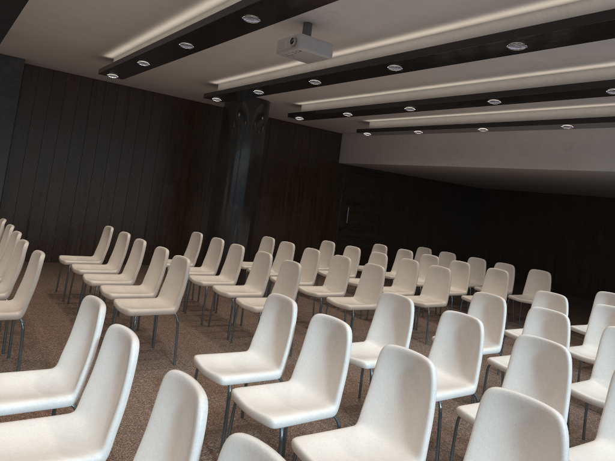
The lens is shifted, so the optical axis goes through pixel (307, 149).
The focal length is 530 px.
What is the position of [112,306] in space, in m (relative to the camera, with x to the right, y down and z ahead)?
(-2.34, 1.89, 6.31)

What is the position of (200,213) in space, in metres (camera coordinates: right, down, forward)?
(-2.07, 1.26, 10.23)

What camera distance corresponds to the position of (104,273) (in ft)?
19.6

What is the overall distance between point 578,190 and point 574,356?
7.61 metres

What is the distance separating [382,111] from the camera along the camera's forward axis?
7.48 meters

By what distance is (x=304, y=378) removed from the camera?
3137 mm

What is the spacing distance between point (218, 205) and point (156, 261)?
3.37 meters

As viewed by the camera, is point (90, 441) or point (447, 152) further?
point (447, 152)

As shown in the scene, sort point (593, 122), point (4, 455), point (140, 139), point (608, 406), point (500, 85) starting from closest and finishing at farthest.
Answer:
point (4, 455)
point (608, 406)
point (500, 85)
point (593, 122)
point (140, 139)

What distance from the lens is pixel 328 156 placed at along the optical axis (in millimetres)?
12075

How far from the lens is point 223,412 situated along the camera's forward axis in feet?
12.3

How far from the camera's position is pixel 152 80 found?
8545mm

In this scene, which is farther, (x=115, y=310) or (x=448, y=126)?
(x=448, y=126)

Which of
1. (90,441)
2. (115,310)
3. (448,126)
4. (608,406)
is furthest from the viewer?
(448,126)

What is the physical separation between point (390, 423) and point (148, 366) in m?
2.62

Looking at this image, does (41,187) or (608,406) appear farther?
(41,187)

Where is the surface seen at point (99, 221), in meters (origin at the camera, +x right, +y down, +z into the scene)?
(-3.61, 1.25, 9.13)

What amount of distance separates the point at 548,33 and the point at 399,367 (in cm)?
248

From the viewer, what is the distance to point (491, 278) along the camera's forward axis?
25.2 ft

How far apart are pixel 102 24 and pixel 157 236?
5.05m

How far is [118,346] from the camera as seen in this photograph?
2.40 m

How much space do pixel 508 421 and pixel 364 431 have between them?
755 mm

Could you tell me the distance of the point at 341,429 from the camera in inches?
102
